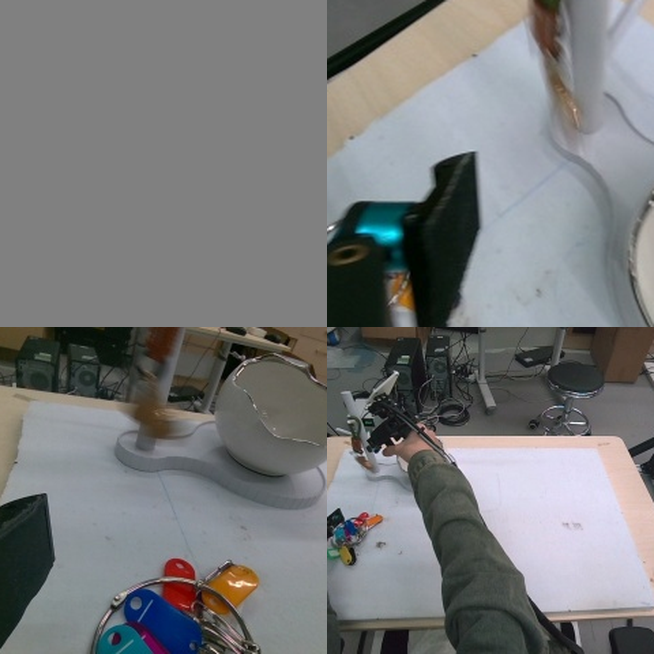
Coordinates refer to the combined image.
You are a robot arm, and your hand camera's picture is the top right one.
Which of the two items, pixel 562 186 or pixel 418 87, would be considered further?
pixel 418 87

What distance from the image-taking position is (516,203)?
0.28 m

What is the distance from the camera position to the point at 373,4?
129.6 centimetres

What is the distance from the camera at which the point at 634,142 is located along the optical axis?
0.26 m

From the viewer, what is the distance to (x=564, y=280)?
0.25 meters

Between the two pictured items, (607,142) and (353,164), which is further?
(353,164)

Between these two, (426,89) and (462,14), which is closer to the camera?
(426,89)

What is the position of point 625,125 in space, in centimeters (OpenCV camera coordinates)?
(10.1, -2.9, 26.6)

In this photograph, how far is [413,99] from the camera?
33.5 centimetres

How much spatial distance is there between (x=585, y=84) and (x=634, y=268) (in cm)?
10.7

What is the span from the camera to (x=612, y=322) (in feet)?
0.78

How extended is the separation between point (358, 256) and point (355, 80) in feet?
1.13

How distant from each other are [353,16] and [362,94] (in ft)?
3.50

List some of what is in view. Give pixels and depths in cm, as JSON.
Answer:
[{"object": "post", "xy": [590, 48], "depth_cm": 19.0}]

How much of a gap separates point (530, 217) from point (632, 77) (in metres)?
0.14

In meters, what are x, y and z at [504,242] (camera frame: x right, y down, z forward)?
(0.011, 0.058, 0.272)

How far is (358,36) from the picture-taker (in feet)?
4.13

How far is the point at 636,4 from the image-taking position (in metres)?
0.20
